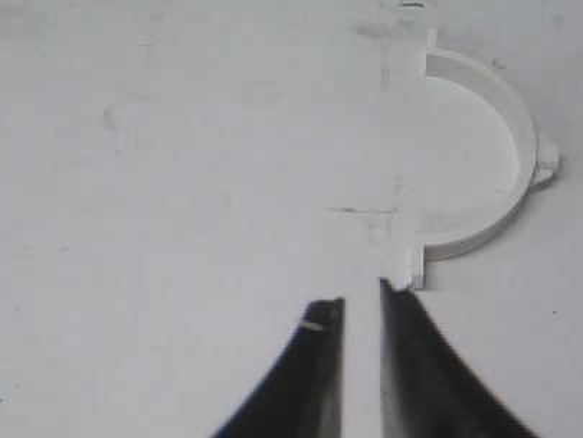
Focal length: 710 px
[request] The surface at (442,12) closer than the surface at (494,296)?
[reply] No.
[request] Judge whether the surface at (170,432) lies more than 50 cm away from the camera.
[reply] No.
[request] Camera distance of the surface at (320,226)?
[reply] Roughly 37.0 cm.
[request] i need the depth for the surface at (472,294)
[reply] Roughly 34.5 cm.
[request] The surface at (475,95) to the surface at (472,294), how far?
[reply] Roughly 11.9 cm.
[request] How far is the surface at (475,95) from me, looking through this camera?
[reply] Roughly 39.4 cm.
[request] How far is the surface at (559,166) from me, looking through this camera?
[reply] Roughly 37.0 cm.
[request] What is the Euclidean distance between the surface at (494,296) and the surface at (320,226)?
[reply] Roughly 9.4 cm.
